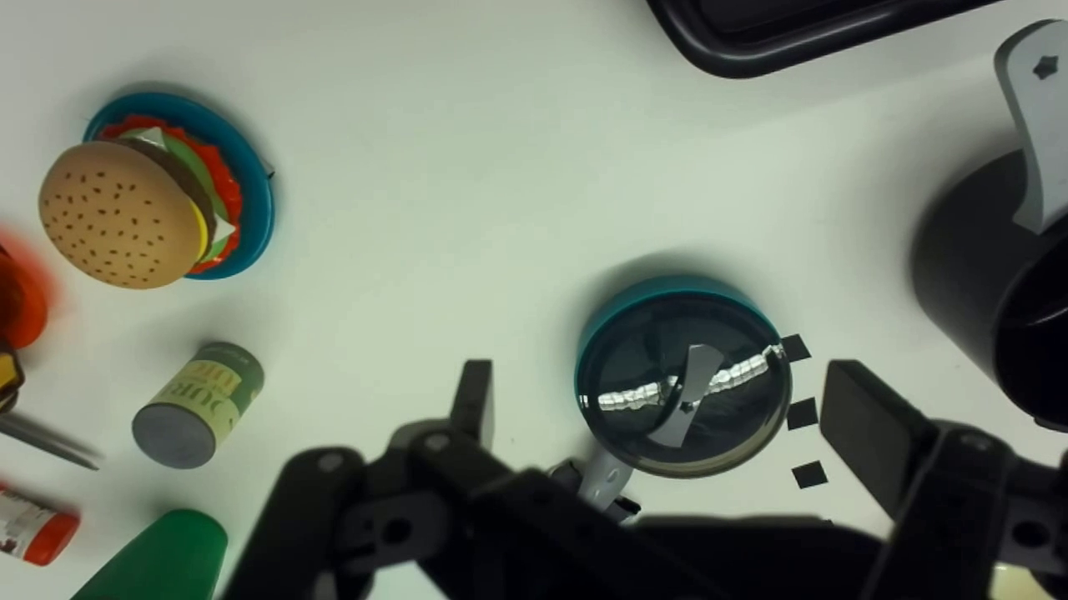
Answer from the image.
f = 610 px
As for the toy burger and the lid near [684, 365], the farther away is the lid.
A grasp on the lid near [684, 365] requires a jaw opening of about 11.0cm.
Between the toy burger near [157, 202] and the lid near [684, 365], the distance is 25.7cm.
